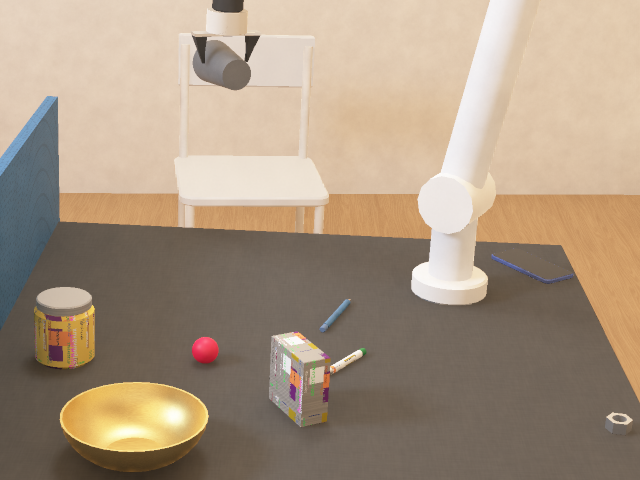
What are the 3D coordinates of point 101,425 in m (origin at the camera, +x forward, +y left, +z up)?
(1.783, 0.291, -0.247)

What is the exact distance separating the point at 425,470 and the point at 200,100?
3591 mm

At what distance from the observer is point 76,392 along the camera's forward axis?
190.3cm

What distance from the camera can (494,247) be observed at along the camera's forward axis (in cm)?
255.4

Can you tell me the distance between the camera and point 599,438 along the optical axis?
6.090 feet

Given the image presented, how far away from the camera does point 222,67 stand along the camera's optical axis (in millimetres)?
2360

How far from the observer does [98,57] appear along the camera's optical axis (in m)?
5.069

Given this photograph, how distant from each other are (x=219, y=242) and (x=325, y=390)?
71.9 cm

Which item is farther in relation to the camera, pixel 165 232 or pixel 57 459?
pixel 165 232

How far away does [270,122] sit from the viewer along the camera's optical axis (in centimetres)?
525.9

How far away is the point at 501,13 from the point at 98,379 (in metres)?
0.840

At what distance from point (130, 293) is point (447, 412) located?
628mm

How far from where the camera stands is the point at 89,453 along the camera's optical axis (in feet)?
5.436

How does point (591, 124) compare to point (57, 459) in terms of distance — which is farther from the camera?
point (591, 124)

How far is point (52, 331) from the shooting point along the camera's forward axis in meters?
1.943

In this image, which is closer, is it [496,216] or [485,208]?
[485,208]

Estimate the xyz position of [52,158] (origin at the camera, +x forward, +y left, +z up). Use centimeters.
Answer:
(246.5, 49.3, 15.0)
